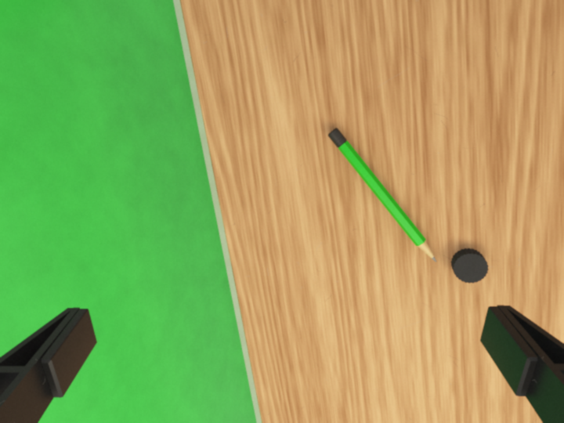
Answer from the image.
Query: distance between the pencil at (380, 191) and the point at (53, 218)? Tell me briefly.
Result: Just about 528 mm.
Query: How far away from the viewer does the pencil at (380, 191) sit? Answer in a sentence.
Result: I'd say 340 mm.
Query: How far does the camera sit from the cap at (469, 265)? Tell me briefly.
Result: Looks like 337 mm.
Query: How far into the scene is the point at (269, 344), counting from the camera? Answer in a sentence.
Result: The camera is 423 mm from the point at (269, 344).
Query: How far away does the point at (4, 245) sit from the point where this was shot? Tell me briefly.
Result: About 536 mm.
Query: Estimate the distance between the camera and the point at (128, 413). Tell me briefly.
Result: About 746 mm.
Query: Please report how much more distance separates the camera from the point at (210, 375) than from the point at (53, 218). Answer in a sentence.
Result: The point at (210, 375) is 456 mm farther back.
